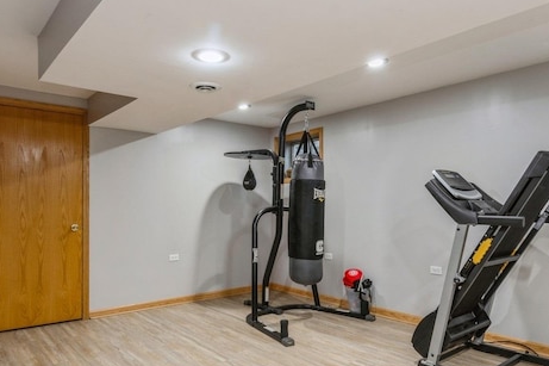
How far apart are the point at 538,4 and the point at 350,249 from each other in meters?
3.65

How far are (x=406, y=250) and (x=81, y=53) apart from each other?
11.9ft

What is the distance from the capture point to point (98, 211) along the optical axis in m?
4.66

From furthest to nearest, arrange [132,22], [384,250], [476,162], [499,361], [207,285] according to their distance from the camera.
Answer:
[207,285], [384,250], [476,162], [499,361], [132,22]

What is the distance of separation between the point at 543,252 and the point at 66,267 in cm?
475

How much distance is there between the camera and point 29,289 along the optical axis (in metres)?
4.21

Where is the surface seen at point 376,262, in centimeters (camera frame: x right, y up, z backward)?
(123, -96, -476)

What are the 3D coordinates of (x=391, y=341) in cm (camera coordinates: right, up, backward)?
(112, -151, -375)

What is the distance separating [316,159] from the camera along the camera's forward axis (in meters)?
4.69

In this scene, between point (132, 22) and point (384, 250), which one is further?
point (384, 250)

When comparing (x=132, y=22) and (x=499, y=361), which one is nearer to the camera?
(x=132, y=22)

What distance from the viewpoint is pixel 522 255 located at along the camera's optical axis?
3.50 m

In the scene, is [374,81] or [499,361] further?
[374,81]

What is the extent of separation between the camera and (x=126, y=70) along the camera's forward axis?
2826 millimetres

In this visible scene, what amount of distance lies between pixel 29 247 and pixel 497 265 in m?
4.46

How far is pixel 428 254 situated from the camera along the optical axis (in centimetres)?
426

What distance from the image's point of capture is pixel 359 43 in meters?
2.30

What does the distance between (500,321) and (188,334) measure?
2.99 metres

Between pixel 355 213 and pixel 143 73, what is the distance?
10.3 ft

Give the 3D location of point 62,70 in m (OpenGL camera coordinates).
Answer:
(-1.44, 0.76, -2.82)

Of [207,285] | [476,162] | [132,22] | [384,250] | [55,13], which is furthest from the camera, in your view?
[207,285]

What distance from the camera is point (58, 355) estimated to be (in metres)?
3.40

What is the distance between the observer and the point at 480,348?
136 inches
